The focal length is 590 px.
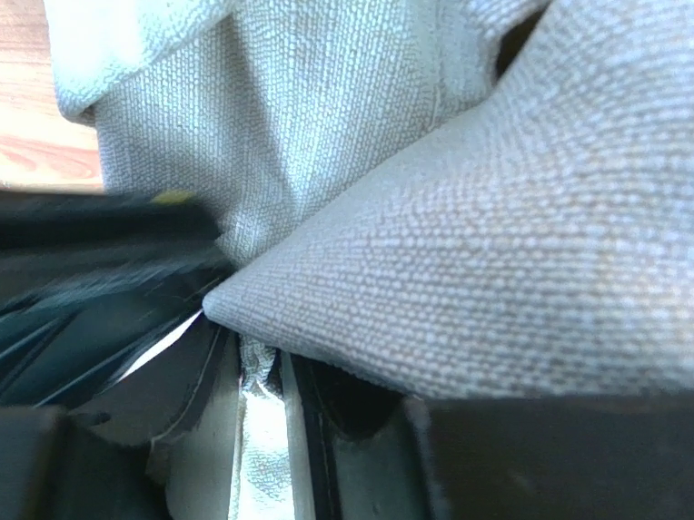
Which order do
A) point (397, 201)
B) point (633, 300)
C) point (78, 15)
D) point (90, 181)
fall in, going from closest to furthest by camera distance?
point (633, 300) < point (397, 201) < point (78, 15) < point (90, 181)

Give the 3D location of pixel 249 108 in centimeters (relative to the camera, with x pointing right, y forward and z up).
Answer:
(-1.9, 11.2, 3.0)

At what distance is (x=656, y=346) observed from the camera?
0.066 m

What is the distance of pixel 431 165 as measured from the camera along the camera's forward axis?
0.089m

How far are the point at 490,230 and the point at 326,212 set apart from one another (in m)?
0.036

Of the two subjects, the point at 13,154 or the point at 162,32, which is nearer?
the point at 162,32

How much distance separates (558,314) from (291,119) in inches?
2.45

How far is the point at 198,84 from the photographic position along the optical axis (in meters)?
0.111

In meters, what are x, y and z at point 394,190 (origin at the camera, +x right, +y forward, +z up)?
(0.007, 0.091, 0.011)

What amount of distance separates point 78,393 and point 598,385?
3.77 inches

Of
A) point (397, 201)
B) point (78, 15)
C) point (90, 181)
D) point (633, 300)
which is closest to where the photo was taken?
point (633, 300)

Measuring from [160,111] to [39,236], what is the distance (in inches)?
1.41

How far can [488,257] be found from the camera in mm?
74

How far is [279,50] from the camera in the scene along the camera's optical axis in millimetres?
102

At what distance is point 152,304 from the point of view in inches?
4.32

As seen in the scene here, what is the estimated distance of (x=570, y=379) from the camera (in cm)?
6.8

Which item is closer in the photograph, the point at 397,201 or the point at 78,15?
the point at 397,201

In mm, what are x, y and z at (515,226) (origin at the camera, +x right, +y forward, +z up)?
(20, 74, 4)

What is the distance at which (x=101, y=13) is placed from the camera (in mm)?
108

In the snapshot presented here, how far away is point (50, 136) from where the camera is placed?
159 millimetres

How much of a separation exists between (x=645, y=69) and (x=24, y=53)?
0.141 m

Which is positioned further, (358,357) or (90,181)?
(90,181)

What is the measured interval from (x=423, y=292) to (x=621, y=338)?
0.075 ft
